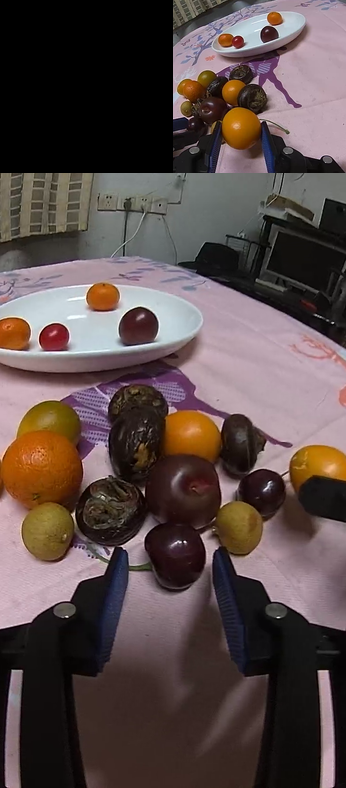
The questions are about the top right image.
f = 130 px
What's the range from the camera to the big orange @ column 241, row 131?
The big orange @ column 241, row 131 sits about 10.3 centimetres away.
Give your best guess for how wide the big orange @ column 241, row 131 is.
Somewhere near 3.3 centimetres.
